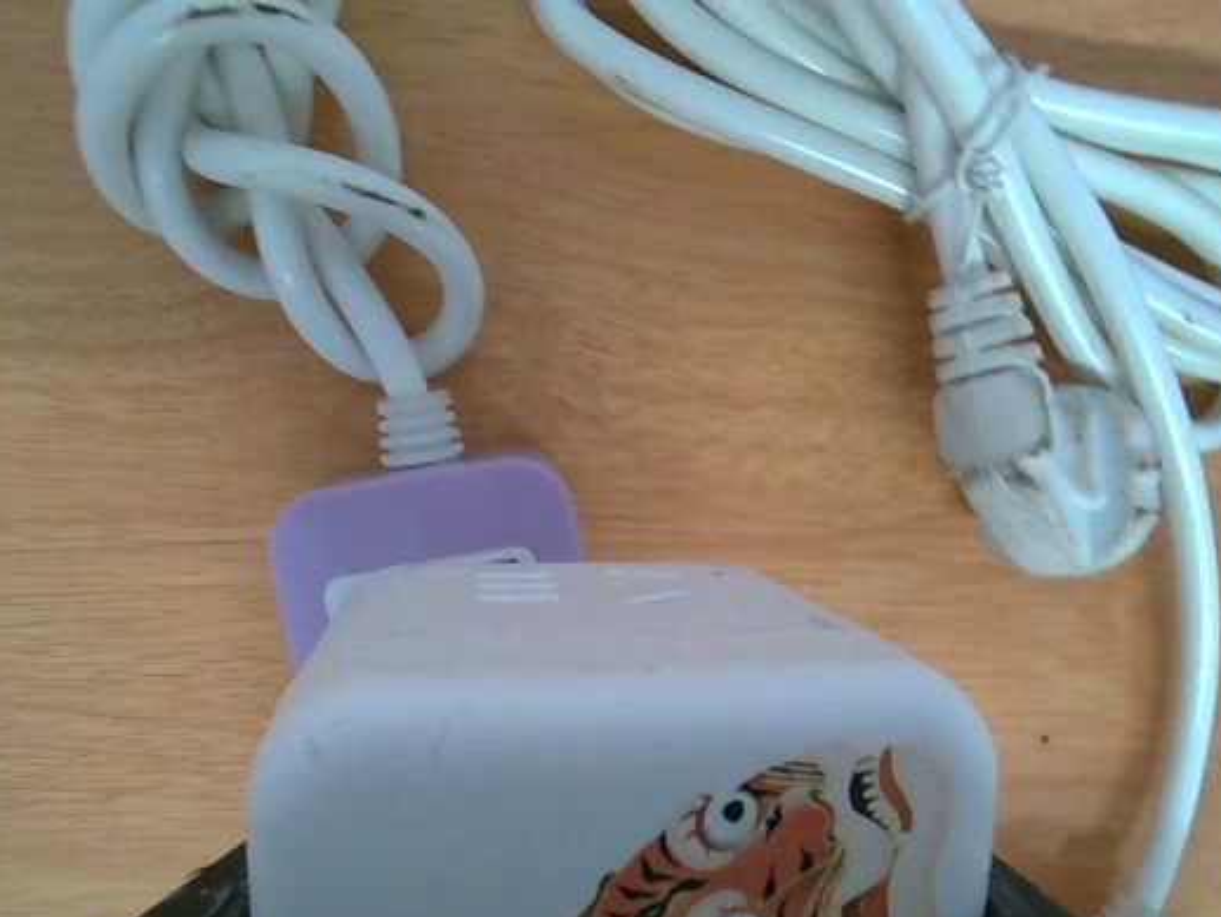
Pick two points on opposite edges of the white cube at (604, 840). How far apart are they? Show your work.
Real size ≈ 5.6 cm
Opposite edges: (248, 840), (991, 840)
Size in the image = 991 - 248 = 743 px
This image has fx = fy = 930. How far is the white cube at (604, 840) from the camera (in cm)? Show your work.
Depth = focal length · real size / size in the image = 930 · 5.6 / 743 = 7.0 cm
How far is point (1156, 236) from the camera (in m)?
0.175
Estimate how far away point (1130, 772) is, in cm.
19.8
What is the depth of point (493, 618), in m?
0.084
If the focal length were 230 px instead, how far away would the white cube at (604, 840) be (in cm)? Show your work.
Depth = focal length · real size / size in the image = 230 · 5.6 / 743 = 1.7 cm
